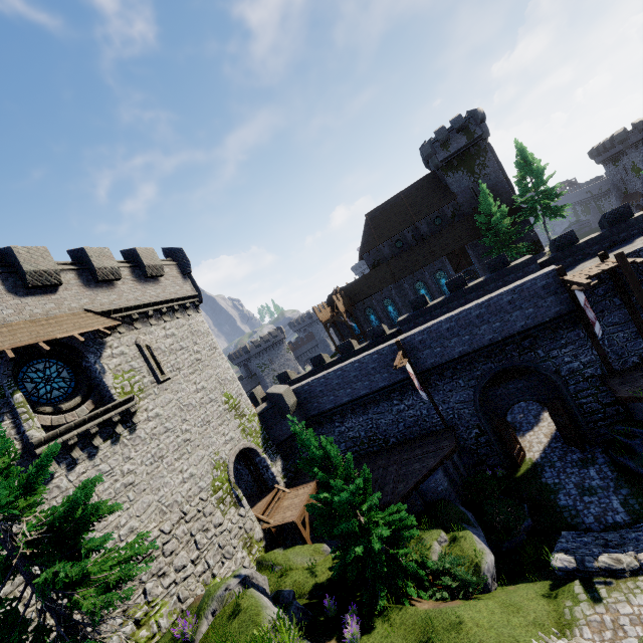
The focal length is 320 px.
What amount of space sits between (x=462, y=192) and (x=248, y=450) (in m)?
41.6

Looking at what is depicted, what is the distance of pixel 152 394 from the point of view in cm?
1658

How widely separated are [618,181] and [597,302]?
64.9 meters

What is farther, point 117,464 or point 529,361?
point 529,361

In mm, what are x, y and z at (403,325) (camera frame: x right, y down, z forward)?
(6351, 273, 24938)

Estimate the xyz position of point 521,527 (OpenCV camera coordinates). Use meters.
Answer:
(9.78, 10.07, 15.69)

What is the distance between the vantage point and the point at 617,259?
15914mm

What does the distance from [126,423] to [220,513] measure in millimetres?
6705

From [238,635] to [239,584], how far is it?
84.6 inches

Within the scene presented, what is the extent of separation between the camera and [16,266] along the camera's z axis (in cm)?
1339

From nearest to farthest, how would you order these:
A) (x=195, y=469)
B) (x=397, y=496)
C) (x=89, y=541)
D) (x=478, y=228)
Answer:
(x=89, y=541) → (x=195, y=469) → (x=397, y=496) → (x=478, y=228)

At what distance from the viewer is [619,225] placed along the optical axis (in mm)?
19750

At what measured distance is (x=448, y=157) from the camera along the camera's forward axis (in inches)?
1674

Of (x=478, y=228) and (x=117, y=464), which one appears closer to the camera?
(x=117, y=464)

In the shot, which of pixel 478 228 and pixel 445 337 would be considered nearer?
pixel 445 337

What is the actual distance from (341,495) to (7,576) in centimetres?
946

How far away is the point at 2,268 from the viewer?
13.1 m

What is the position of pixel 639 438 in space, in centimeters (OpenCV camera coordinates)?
(1652, 608, 1670)

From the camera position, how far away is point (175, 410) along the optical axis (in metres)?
17.3

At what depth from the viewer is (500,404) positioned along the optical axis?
21719 millimetres

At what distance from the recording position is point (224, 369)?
21781 mm

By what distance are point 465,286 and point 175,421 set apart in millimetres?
20924

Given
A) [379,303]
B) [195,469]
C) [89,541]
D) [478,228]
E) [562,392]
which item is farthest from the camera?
[379,303]
